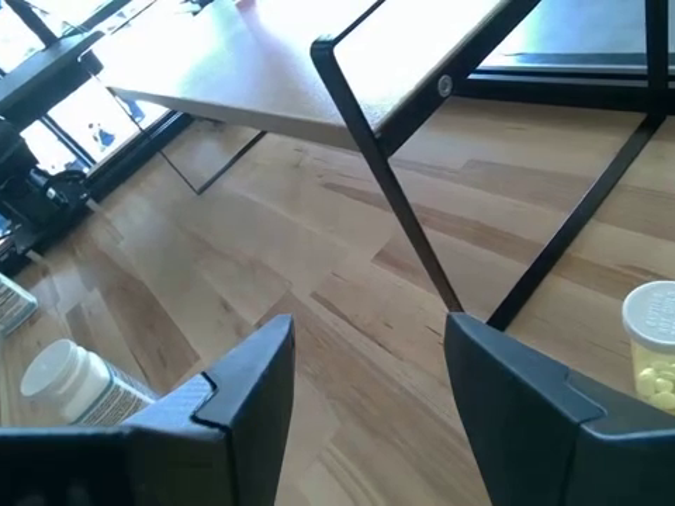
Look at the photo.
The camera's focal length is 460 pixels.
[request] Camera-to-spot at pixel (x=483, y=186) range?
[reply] ~33.6 centimeters
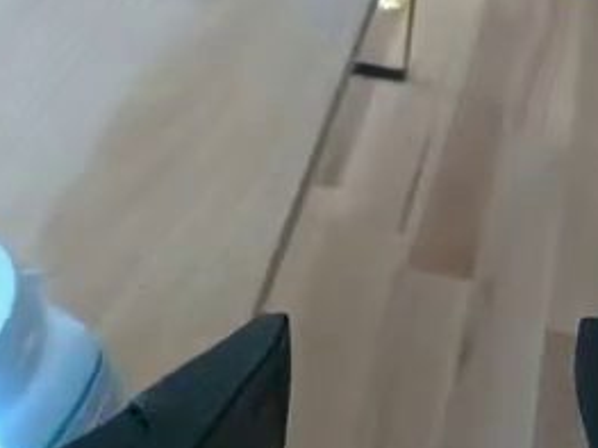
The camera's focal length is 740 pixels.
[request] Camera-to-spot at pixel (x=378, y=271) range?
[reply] ~41.9 centimeters
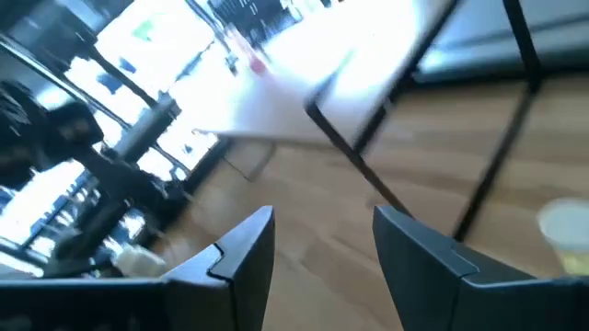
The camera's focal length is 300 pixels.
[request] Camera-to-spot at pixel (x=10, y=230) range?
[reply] ~155.3 centimeters
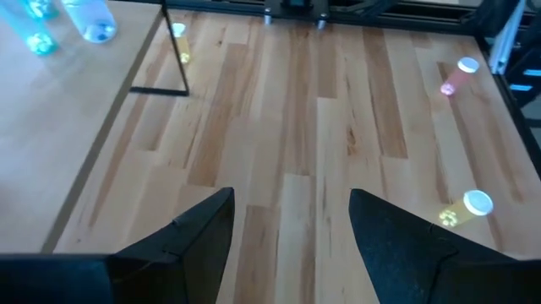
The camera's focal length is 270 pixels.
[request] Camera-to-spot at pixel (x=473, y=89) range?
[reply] ~47.1 centimeters
